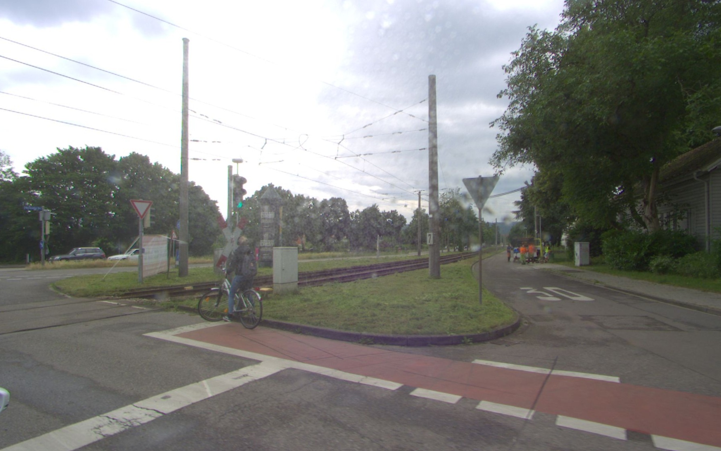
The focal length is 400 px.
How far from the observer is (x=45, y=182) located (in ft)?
151

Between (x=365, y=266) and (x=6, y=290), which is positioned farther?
(x=365, y=266)

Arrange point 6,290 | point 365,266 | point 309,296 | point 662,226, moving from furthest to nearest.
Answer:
point 365,266 > point 662,226 > point 6,290 > point 309,296

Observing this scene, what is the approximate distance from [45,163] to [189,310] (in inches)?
1979

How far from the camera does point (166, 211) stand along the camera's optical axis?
54556mm

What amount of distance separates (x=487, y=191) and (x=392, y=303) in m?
3.30

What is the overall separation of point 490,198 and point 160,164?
198ft

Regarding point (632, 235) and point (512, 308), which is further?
point (632, 235)

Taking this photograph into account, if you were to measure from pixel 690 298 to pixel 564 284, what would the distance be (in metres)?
5.61

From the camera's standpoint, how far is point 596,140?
61.3ft

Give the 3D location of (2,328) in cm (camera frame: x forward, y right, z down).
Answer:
(761, -689, 190)

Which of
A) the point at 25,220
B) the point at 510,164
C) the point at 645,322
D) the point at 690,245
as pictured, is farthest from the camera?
the point at 25,220

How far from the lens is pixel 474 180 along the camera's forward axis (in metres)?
9.24

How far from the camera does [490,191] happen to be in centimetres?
909

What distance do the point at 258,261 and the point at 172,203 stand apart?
178ft

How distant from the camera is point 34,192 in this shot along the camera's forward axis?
152ft

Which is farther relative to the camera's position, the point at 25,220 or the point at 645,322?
the point at 25,220

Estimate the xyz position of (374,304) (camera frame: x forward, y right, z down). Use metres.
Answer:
(8.92, 0.32, 1.72)

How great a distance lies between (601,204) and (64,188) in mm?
52546

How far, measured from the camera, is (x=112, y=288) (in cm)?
1431

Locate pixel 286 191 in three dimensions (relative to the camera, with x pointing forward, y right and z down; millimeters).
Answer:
(79302, -14682, -6468)

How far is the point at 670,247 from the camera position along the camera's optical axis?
18.8 m

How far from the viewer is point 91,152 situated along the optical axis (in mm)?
50209
